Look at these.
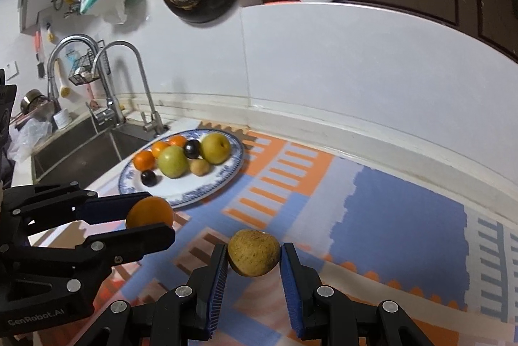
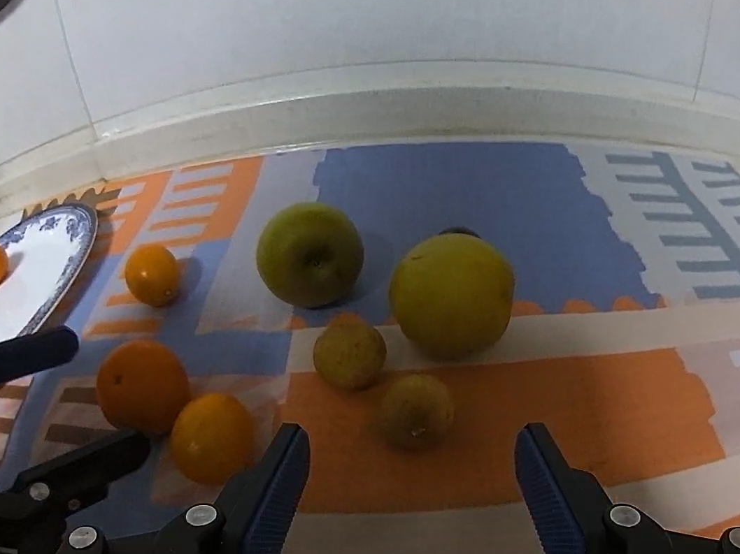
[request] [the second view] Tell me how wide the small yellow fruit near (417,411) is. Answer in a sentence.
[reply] The small yellow fruit near (417,411) is roughly 2.6 cm across.
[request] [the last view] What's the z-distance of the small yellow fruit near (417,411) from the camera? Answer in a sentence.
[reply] The camera is separated from the small yellow fruit near (417,411) by 14.0 cm.
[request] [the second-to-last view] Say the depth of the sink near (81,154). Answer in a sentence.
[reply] The sink near (81,154) has a depth from the camera of 51.1 cm.
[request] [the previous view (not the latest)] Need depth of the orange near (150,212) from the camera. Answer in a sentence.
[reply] The camera's distance to the orange near (150,212) comes out to 12.4 cm.
